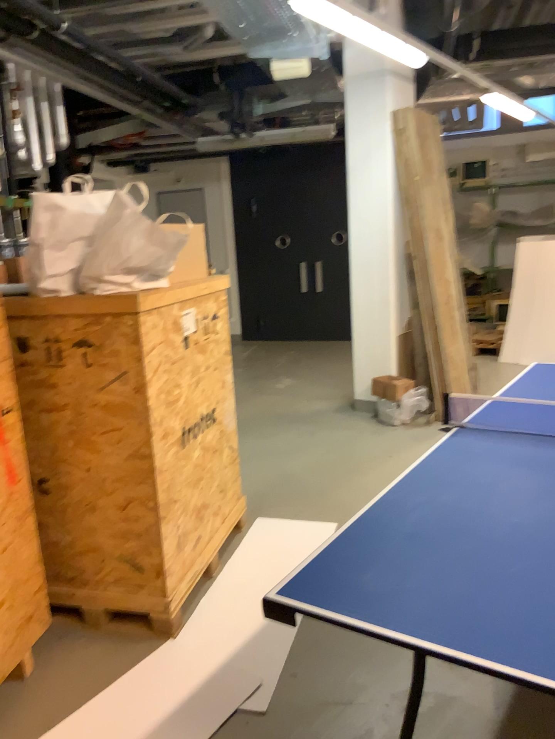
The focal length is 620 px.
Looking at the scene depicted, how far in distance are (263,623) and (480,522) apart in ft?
3.92

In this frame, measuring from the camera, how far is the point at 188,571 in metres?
2.76

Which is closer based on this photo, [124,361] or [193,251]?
[124,361]

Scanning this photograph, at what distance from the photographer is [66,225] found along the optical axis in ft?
7.35

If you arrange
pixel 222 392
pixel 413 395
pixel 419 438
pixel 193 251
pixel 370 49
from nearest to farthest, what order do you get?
1. pixel 193 251
2. pixel 222 392
3. pixel 370 49
4. pixel 419 438
5. pixel 413 395

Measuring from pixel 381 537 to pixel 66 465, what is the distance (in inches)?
53.1

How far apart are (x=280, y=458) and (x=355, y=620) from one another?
3.15 metres

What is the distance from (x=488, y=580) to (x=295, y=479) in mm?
2683

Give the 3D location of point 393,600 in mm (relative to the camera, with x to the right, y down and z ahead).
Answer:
(255, 522, 1344)

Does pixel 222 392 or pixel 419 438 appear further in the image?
pixel 419 438

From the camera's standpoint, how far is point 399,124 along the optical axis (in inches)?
191

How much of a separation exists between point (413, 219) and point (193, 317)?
2.65 meters

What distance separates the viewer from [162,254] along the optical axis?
2.23 metres

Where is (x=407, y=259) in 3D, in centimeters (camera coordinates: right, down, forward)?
(105, -81, 493)

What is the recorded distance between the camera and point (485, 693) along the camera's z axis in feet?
6.71

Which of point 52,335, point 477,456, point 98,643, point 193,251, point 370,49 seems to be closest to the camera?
point 477,456

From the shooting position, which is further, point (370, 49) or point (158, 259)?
point (370, 49)

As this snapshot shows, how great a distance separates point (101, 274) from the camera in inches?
87.5

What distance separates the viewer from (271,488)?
392cm

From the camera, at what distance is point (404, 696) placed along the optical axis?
2057 mm

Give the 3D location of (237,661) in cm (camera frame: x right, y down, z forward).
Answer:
(-15, 111, 229)

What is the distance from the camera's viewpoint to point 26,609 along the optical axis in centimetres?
235

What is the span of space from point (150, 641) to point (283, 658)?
1.82 feet
